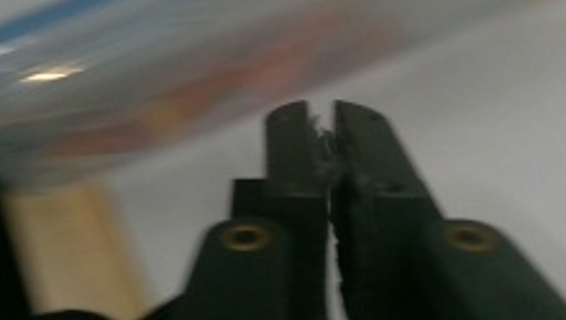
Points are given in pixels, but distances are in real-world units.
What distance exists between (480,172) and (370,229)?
0.263 ft

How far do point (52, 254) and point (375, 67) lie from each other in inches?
4.25

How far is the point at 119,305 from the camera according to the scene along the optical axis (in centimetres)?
13.9

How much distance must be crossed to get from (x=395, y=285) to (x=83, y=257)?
10.6 centimetres

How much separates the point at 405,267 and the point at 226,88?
9.2cm

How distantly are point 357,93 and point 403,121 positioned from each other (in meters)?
0.017

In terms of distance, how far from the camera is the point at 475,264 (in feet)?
0.214

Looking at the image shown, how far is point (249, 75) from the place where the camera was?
0.495ft

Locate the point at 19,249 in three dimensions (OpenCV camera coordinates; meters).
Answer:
(-0.077, 0.026, 0.163)

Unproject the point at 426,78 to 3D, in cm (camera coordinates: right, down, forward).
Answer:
(4.2, -2.4, 16.3)

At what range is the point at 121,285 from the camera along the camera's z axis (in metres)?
0.144

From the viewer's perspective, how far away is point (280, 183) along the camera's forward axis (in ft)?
0.269

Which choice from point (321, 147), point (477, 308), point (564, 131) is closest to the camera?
point (477, 308)

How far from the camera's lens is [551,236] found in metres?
0.138

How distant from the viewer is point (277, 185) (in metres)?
0.081

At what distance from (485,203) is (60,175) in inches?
4.61

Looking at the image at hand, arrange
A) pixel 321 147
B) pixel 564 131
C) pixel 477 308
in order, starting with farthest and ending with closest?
1. pixel 564 131
2. pixel 321 147
3. pixel 477 308

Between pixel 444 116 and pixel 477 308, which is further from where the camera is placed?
pixel 444 116

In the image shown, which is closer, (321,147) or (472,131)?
(321,147)

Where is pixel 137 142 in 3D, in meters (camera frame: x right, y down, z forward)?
(-0.042, -0.005, 0.161)

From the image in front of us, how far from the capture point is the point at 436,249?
0.068m

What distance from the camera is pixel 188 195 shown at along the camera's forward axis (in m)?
0.160

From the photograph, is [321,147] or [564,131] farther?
[564,131]
